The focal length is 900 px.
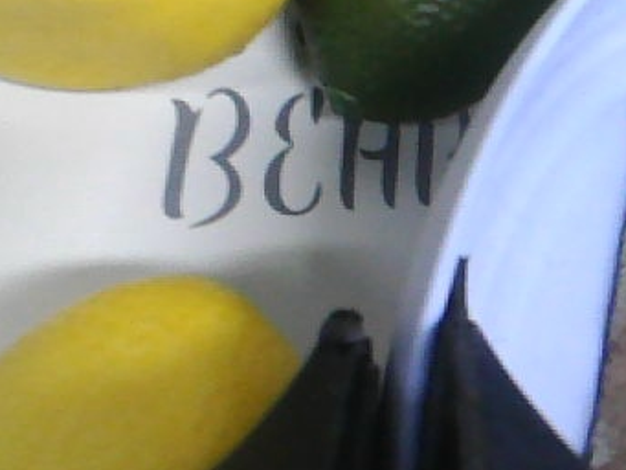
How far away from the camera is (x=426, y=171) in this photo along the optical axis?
21.8 cm

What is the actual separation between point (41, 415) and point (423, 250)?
50mm

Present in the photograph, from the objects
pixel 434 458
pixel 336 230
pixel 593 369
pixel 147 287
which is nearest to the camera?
pixel 434 458

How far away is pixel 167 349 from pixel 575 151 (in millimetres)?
89

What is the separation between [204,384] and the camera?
0.113 m

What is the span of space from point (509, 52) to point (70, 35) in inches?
3.44

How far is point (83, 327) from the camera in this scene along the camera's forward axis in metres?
0.115

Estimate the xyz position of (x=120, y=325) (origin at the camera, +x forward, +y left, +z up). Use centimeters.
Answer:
(11.5, 2.3, -1.1)

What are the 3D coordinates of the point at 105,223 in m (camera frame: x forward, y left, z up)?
(0.174, 0.038, 0.002)

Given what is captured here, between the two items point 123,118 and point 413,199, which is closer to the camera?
point 123,118

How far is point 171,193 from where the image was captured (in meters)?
0.184

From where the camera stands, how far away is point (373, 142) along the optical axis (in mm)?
213

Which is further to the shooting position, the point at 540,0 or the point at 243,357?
the point at 540,0

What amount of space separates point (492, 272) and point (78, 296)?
7.3 centimetres

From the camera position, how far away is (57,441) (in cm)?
10.4

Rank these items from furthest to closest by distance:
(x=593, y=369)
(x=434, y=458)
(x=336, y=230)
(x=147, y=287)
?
(x=336, y=230), (x=593, y=369), (x=147, y=287), (x=434, y=458)

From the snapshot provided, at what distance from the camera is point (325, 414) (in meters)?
0.095

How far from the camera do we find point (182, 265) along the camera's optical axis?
0.180 metres

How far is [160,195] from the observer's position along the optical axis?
0.597ft

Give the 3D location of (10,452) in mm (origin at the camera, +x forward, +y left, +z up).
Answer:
(103, 32, -23)

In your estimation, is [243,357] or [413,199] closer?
[243,357]
